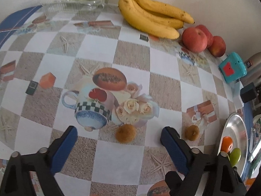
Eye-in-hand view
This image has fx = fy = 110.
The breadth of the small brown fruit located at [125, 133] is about 2.7 centimeters.
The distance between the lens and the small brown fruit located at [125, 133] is 13.1 centimeters.
